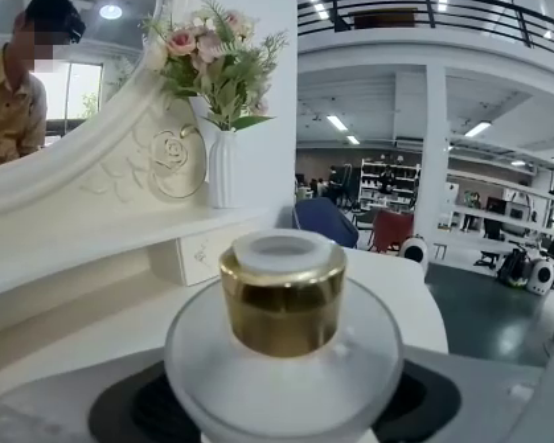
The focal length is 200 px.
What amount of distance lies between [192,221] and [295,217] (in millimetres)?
494

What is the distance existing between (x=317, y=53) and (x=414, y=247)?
2.580m

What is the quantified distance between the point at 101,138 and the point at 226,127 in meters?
0.183

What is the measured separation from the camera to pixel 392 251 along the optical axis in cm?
247.9

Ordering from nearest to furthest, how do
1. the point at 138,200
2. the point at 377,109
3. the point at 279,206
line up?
1. the point at 138,200
2. the point at 279,206
3. the point at 377,109

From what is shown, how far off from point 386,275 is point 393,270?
0.092 feet

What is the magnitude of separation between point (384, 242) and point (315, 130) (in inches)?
124.86

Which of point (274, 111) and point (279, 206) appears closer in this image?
point (274, 111)

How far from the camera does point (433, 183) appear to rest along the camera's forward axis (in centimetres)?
185.2

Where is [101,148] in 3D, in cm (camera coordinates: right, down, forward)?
(-23.2, -10.2, 20.9)

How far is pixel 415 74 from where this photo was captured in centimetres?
190.2

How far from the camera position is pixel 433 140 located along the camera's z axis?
1.770m

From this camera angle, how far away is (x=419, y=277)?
0.287 m

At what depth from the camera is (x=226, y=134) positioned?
0.305m

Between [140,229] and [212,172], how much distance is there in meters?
0.148

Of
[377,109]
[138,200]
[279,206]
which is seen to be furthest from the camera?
[377,109]

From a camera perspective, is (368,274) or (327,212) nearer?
(368,274)

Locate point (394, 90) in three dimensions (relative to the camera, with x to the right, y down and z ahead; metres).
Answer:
(1.796, -2.038, 2.561)

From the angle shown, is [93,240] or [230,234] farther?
[230,234]

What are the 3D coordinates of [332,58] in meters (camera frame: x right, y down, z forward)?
(0.692, -2.043, 2.108)

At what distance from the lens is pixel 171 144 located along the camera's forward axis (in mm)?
297

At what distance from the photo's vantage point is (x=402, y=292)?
0.244m

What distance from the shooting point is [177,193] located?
32.3cm
